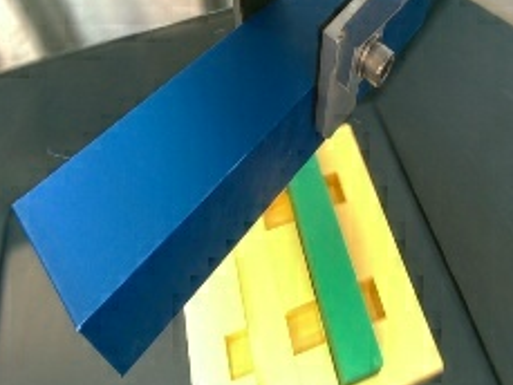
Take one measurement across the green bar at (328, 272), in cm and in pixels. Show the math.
Actual size ≈ 3.9 cm
Opposite edges: (312, 277), (351, 266)
Size in pixels = √((351 − 312)² + (277 − 266)²) = 41 px
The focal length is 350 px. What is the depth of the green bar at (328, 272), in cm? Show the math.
Depth = focal length × actual size ÷ size in pixels = 350 × 3.9 ÷ 41 = 33.3 cm
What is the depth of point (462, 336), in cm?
38.4
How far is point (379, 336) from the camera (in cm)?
33.6
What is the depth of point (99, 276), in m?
0.099
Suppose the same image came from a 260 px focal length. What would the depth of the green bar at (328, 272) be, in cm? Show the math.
Depth = focal length × actual size ÷ size in pixels = 260 × 3.9 ÷ 41 = 24.7 cm
